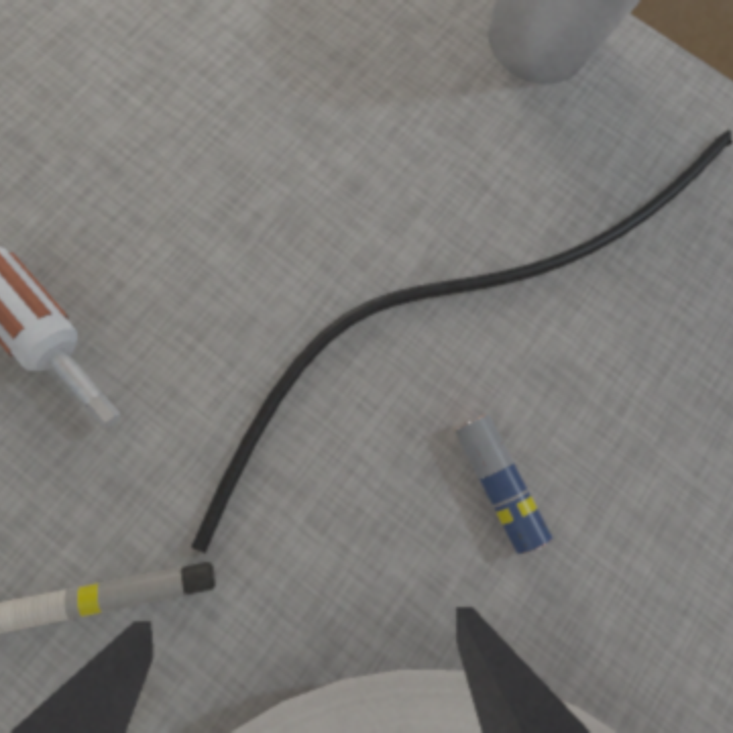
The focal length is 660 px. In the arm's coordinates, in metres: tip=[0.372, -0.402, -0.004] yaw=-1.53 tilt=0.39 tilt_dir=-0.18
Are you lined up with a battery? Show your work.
Battery: pixel (503, 485)
Where the gripper would land: (297, 603)
Gap right in the picture ≈ 0.075 m
Gap up in the picture ≈ 0.038 m
Picture right, in the arm's axes = (cos(yaw), sin(yaw)) = (cos(-1.53), sin(-1.53)) = (0.041, -0.999)
Picture up, in the arm's axes = (-sin(yaw), cos(yaw)) = (0.999, 0.041)
Move = gap right × picture right + gap up × picture up = 0.075 × (0.041, -0.999) + 0.038 × (0.999, 0.041) = (0.041, -0.073) m
Goal = tip + move = (0.372, -0.402) + (0.041, -0.073) = (0.413, -0.475) m
Length of the move = √(0.041² + (-0.073)²) = 0.084 m
Lined up (within 0.02 m)? 0.084 ≥ 0.02, so no
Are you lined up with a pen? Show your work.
Pen: pixel (64, 605)
Where the gripper would land: (297, 603)
Gap right in the picture ≈ -0.077 m
Gap up in the picture ≈ 0.004 m
Picture right, in the arm's axes = (cos(yaw), sin(yaw)) = (cos(-1.53), sin(-1.53)) = (0.041, -0.999)
Picture up, in the arm's axes = (-sin(yaw), cos(yaw)) = (0.999, 0.041)
Move = gap right × picture right + gap up × picture up = -0.077 × (0.041, -0.999) + 0.004 × (0.999, 0.041) = (0.001, 0.077) m
Goal = tip + move = (0.372, -0.402) + (0.001, 0.077) = (0.373, -0.325) m
Length of the move = √(0.001² + 0.077²) = 0.077 m
Lined up (within 0.02 m)? 0.077 ≥ 0.02, so no
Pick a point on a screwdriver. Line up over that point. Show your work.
Screwdriver: pixel (27, 320)
Where the gripper would land: (297, 603)
Gap right in the picture ≈ -0.091 m
Gap up in the picture ≈ 0.099 m
Picture right, in the arm's axes = (cos(yaw), sin(yaw)) = (cos(-1.53), sin(-1.53)) = (0.041, -0.999)
Picture up, in the arm's axes = (-sin(yaw), cos(yaw)) = (0.999, 0.041)
Move = gap right × picture right + gap up × picture up = -0.091 × (0.041, -0.999) + 0.099 × (0.999, 0.041) = (0.095, 0.095) m
Goal = tip + move = (0.372, -0.402) + (0.095, 0.095) = (0.467, -0.307) m
Length of the move = √(0.095² + 0.095²) = 0.134 m
Already lined up (within 0.02 m)? 0.134 ≥ 0.02, so no
